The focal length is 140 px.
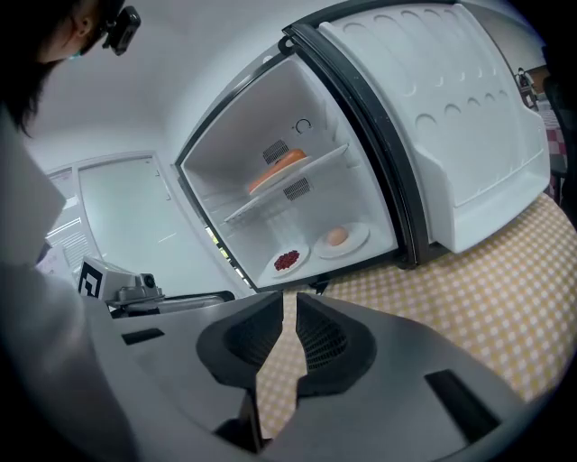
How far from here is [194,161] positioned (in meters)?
0.311

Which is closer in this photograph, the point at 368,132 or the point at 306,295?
the point at 306,295

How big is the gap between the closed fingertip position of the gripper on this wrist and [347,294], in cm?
23.1

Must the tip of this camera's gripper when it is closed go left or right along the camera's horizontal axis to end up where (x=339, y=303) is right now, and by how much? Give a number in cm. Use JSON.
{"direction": "right", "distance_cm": 4.0}

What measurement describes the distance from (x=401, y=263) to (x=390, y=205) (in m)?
0.124

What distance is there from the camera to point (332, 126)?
24.8cm

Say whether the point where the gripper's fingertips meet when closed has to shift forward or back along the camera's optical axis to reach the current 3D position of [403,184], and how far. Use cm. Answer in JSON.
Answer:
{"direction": "forward", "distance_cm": 4.1}

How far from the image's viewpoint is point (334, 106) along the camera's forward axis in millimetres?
173

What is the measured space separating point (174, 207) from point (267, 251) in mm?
1504

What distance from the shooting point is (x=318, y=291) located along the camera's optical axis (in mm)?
295

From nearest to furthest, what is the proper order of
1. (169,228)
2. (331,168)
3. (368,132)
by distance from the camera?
(368,132), (331,168), (169,228)

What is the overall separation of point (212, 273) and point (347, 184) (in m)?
1.606

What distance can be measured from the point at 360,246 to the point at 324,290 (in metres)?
0.130

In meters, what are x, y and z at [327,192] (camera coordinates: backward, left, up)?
(-0.432, -0.124, 0.116)

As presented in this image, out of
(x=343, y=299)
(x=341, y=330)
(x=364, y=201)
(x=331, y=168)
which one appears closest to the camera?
(x=341, y=330)

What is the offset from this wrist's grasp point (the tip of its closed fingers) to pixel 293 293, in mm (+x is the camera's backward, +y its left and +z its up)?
(-269, -17, -139)

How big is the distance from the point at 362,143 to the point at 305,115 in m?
0.272

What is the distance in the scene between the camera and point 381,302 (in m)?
0.203

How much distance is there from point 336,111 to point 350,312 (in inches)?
10.52

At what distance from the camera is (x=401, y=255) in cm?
23.1

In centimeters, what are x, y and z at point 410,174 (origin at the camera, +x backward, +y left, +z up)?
(-13.8, -15.9, 7.0)

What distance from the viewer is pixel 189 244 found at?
1302 millimetres

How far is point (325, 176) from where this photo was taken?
41.4 cm

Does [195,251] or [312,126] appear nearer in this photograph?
[312,126]

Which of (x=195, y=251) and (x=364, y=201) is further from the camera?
(x=195, y=251)

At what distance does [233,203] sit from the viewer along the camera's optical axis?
0.426 m

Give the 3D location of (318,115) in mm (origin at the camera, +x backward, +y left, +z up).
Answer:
(-293, -75, 295)
